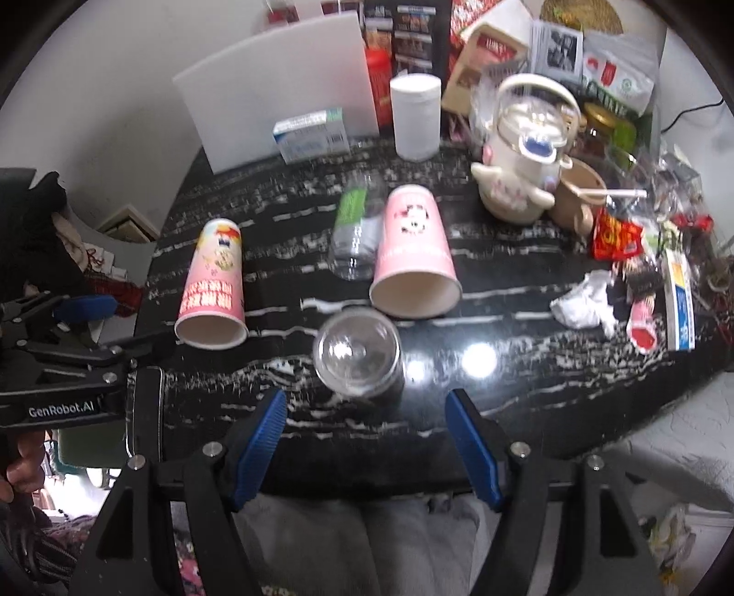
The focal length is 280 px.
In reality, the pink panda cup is 3 inches wide.
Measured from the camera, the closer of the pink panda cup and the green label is the pink panda cup.
